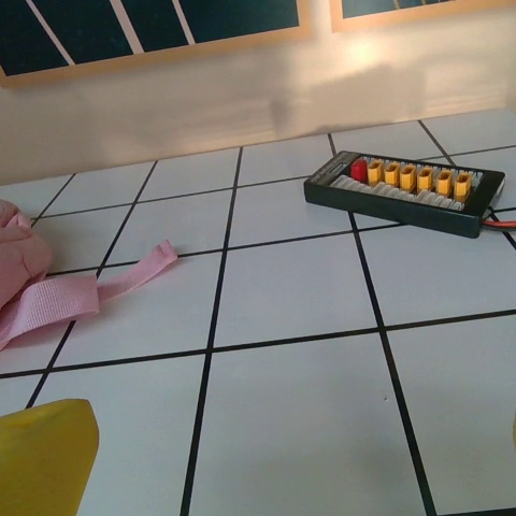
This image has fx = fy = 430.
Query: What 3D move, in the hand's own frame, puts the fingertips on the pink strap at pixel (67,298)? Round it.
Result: 15cm left, 7cm down and 17cm forward
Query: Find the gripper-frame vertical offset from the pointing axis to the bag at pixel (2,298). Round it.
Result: 7cm down
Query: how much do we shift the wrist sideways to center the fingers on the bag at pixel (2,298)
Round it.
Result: 19cm left
